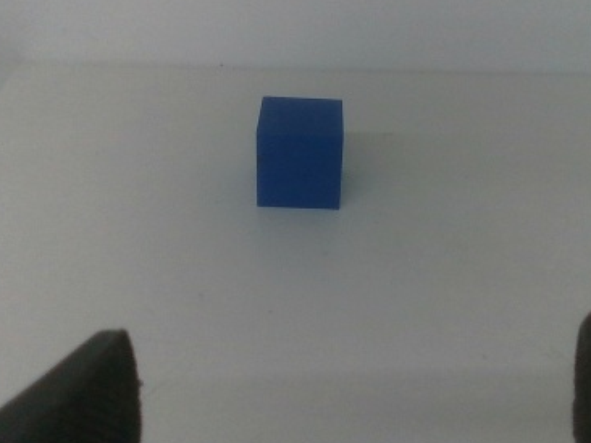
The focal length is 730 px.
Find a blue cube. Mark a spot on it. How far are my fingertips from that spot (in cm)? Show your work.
Where the fingertips would meet: pixel (364, 378), depth ≈ 11.9 cm
Blue cube: pixel (299, 122), depth ≈ 42.4 cm
Ahead = object depth − fingertip depth = 42.4 − 11.9 = 30.5 cm
Right of the fingertips ≈ -2.7 cm
Down from the fingertips ≈ -6.9 cm
Total distance = √(ahead² + right² + down²) = √(30.5² + (-2.7)² + (-6.9)²) = 31.4 cm
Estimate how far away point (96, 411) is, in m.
0.10
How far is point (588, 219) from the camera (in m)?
0.45
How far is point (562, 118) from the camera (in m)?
0.57
